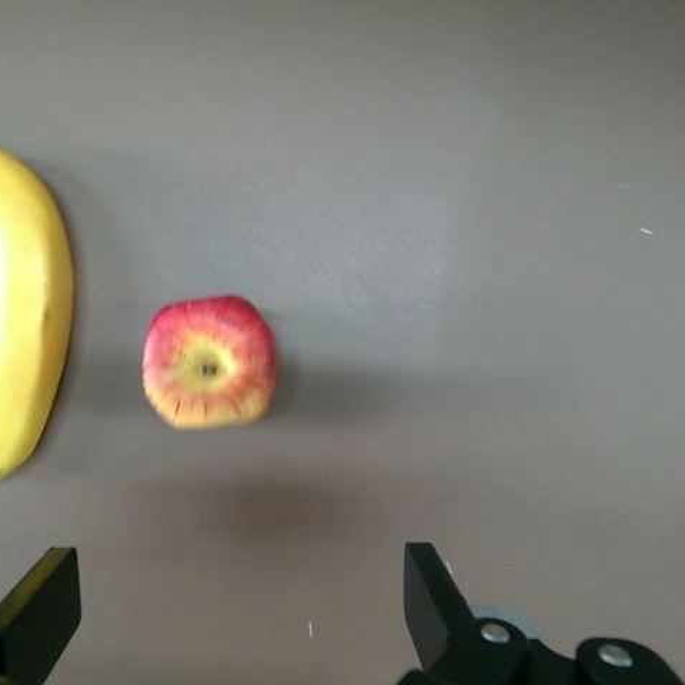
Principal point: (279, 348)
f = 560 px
Give the vector from the gripper fingertips to the apple in centimeters, in the camera frame with x forward, y left, z up.
Answer: (9.3, 2.2, 5.7)
Determine where the banana lies with respect to the gripper's fingertips, reporting x, y, z in centimeters with camera axes x forward, y left, z up.
Answer: (11.6, 12.7, 13.5)
